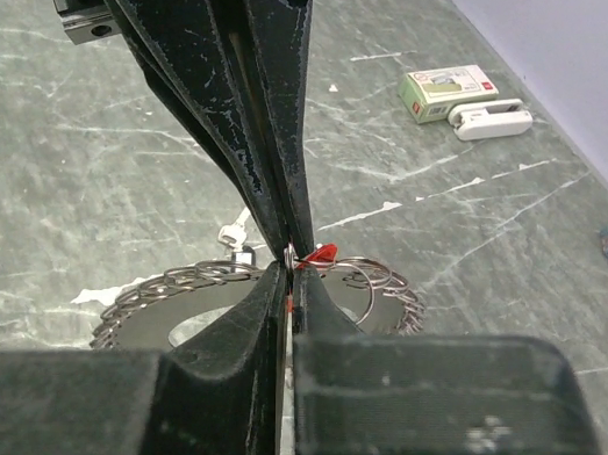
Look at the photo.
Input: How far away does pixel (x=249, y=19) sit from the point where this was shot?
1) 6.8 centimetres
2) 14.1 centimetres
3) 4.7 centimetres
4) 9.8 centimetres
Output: 4)
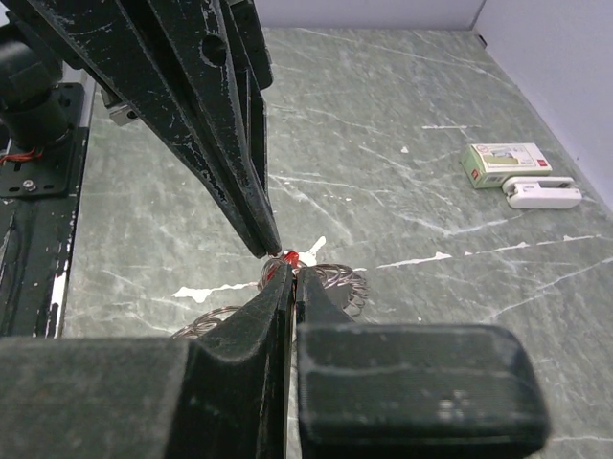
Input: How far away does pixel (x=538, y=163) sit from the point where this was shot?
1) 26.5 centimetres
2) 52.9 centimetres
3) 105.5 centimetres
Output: 2)
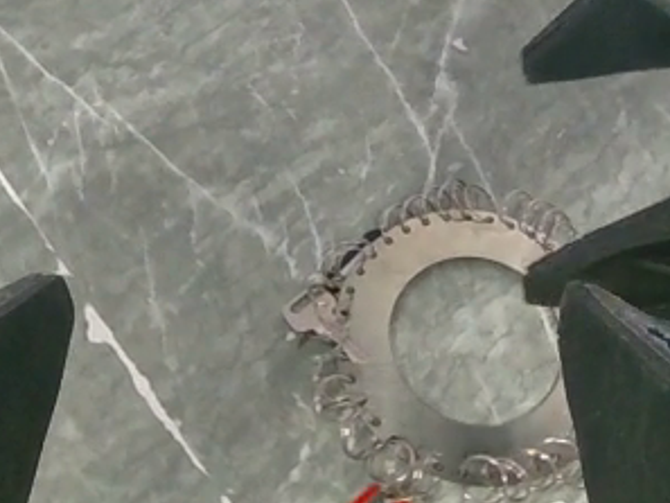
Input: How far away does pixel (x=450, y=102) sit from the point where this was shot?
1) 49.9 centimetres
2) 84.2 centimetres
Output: 1)
